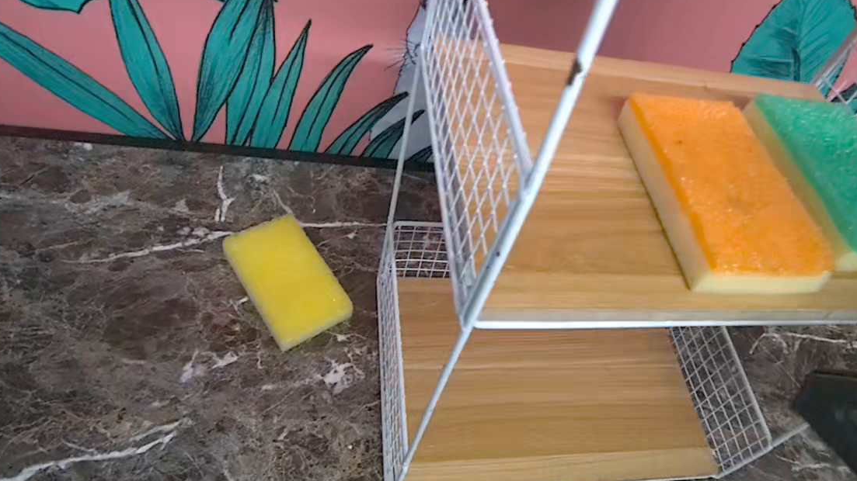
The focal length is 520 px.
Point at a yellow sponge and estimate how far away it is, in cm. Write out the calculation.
Pixel: (288, 280)
Edge pixels: (256, 226), (320, 333)
Size in the image = √((320 - 256)² + (333 - 226)²) = 125 px
Physical size ≈ 11.8 cm
Distance from the camera = focal length × physical size / size in the image = 520 × 11.8 / 125 = 49.1 cm
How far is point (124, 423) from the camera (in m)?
0.39
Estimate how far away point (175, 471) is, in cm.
37.7
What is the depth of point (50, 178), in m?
0.49
